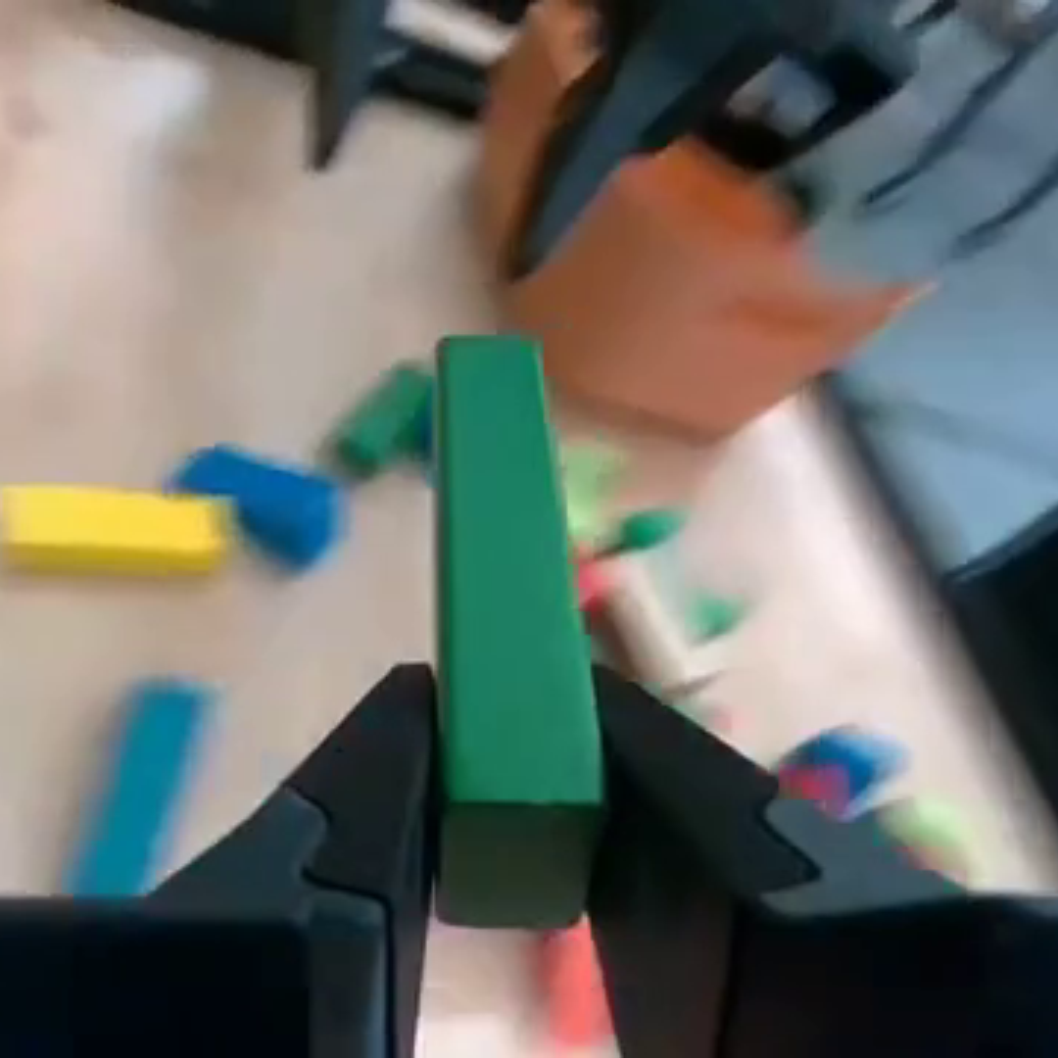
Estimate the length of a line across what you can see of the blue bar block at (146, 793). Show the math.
Physical span ≈ 2.1 cm
Opposite edges: (105, 779), (174, 803)
Apparent span = sqrt((174 - 105)^2 + (803 - 779)^2) = 73 px
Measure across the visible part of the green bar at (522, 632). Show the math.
Physical span ≈ 1.4 cm
Opposite edges: (440, 633), (584, 632)
Apparent span = sqrt((584 - 440)^2 + (633 - 632)^2) = 144 px
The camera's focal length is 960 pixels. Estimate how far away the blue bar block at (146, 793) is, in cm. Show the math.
Depth = focal length * physical span / apparent span = 960 * 2.1 / 73 = 27.6 cm
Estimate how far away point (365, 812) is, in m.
0.069
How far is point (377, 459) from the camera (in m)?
0.404
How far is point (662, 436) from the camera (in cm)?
52.4
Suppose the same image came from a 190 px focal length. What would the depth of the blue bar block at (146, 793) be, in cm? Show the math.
Depth = focal length * physical span / apparent span = 190 * 2.1 / 73 = 5.5 cm
